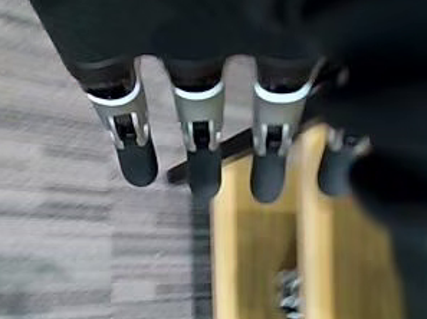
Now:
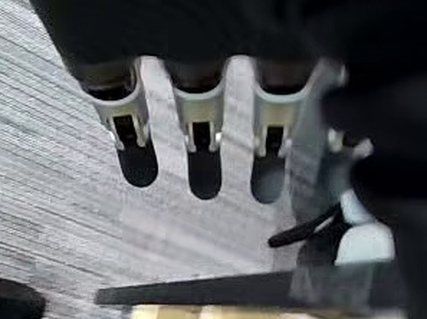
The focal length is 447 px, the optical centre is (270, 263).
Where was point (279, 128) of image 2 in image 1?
on the gripper
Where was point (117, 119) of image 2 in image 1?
on the gripper
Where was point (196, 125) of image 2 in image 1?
on the gripper
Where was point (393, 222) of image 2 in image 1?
on the gripper
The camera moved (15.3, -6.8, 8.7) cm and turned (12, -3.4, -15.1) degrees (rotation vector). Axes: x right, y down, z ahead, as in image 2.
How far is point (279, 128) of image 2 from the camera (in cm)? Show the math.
In image 1: it moves with the camera, so can't triangulate
Depth by eye ≈ 13.9 cm
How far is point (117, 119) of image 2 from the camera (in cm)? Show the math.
In image 1: it moves with the camera, so can't triangulate
Depth by eye ≈ 14.9 cm
